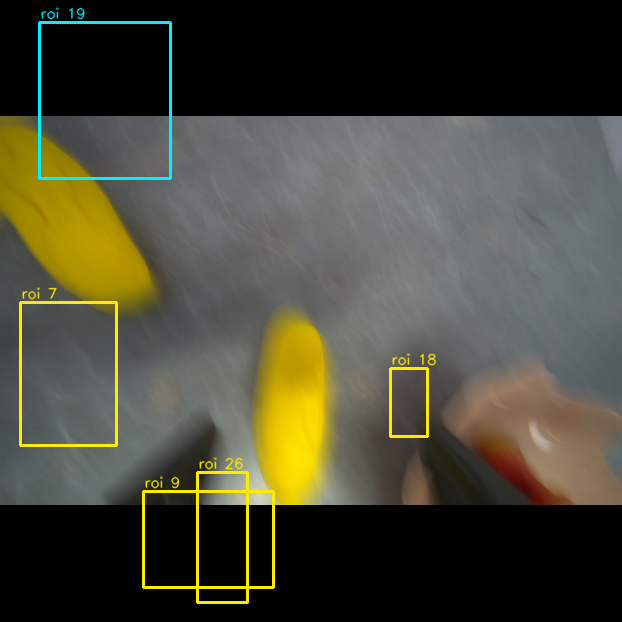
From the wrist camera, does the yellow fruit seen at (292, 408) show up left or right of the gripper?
left

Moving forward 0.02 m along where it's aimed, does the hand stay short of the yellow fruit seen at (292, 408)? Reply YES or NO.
YES

